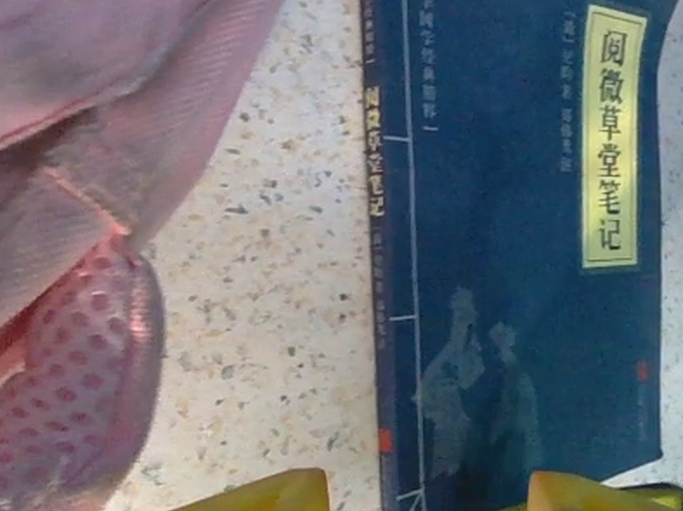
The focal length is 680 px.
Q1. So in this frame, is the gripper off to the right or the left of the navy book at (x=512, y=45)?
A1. Left.

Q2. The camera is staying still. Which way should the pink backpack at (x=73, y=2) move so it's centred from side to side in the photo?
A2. Right.

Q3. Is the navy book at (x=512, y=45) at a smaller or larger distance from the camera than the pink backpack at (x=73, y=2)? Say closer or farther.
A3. Farther.

